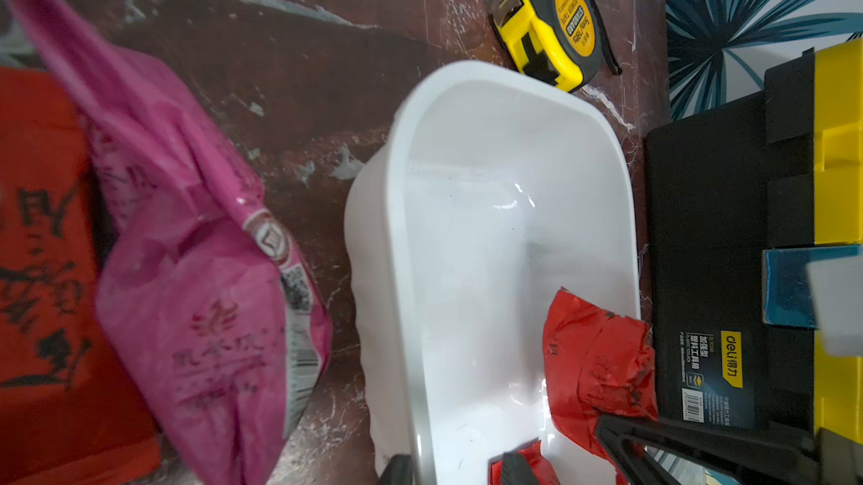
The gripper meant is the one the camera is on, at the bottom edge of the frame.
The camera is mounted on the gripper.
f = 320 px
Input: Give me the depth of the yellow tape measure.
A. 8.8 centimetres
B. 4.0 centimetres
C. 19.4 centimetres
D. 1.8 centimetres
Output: C. 19.4 centimetres
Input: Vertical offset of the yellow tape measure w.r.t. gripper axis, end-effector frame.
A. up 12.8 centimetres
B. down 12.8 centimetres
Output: A. up 12.8 centimetres
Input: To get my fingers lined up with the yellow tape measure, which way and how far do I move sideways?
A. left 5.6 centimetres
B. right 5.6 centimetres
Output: B. right 5.6 centimetres
